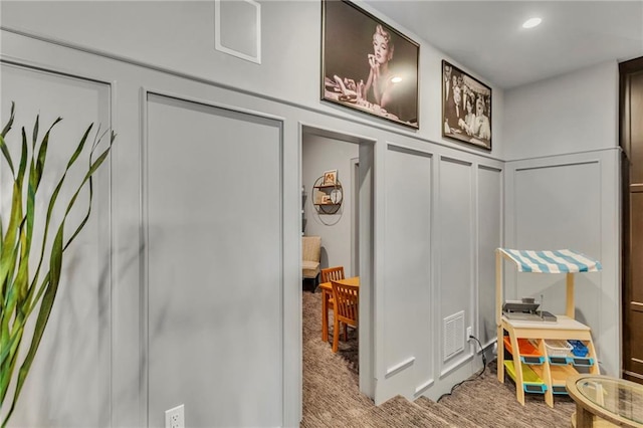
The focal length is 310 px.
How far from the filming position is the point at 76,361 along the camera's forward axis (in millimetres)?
1118

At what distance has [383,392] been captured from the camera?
2137 millimetres

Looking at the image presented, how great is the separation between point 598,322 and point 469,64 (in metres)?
2.66

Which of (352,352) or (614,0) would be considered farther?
(352,352)

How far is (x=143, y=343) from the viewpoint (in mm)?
1244

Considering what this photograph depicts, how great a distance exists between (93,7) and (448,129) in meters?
2.51

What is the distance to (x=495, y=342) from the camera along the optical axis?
3293mm

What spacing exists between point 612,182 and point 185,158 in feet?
11.6

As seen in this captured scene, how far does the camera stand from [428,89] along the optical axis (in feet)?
8.25

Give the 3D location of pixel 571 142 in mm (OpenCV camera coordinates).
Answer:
(2455, -706, 3035)

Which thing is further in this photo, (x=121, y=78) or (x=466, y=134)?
(x=466, y=134)

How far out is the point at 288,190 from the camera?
5.48 feet

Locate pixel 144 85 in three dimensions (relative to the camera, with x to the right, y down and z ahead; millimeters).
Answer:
(-712, -515, 1240)

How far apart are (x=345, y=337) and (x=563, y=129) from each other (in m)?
3.04

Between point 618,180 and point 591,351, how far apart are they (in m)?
1.54

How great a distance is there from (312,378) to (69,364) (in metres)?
1.72

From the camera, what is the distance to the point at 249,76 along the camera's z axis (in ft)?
5.01

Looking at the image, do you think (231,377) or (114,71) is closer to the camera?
(114,71)

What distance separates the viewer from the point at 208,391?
4.63ft

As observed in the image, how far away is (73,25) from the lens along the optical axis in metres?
1.11

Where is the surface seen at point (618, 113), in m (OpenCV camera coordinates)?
(2.71, -0.92, 2.81)

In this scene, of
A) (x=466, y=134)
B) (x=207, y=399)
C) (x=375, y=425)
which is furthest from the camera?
(x=466, y=134)

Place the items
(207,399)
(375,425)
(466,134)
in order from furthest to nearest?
(466,134), (375,425), (207,399)
